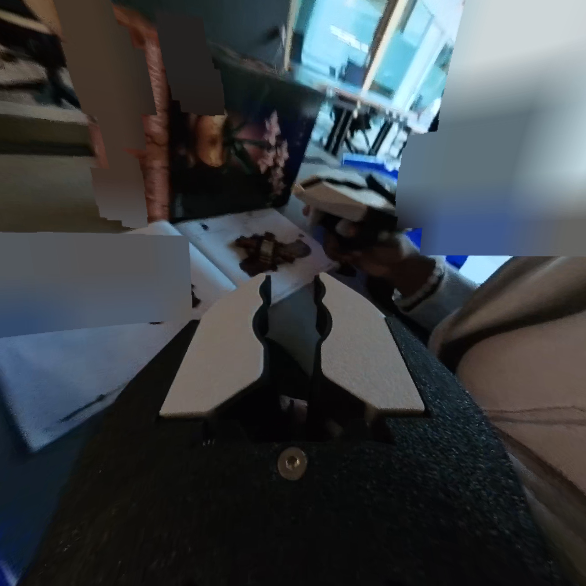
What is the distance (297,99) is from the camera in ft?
1.10

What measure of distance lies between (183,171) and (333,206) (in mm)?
210

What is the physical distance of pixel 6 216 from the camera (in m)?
0.26

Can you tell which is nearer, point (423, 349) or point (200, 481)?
point (200, 481)

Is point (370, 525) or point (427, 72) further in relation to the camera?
point (427, 72)

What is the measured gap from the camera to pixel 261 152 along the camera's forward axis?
0.36 m

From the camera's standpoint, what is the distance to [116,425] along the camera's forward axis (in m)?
0.06

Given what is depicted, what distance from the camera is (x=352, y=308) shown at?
10.0 cm

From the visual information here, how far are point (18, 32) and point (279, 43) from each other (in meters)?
1.91

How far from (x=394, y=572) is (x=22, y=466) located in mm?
210

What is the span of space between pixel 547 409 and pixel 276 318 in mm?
228

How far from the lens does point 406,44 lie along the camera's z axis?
13.582ft

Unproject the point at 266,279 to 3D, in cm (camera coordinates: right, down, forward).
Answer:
(-1.3, -0.7, 12.2)

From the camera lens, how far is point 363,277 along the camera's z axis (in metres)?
0.40

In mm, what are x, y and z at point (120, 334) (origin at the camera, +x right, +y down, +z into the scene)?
(-149, 36, 212)

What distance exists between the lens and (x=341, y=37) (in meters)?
4.08

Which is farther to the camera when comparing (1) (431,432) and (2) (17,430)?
(2) (17,430)
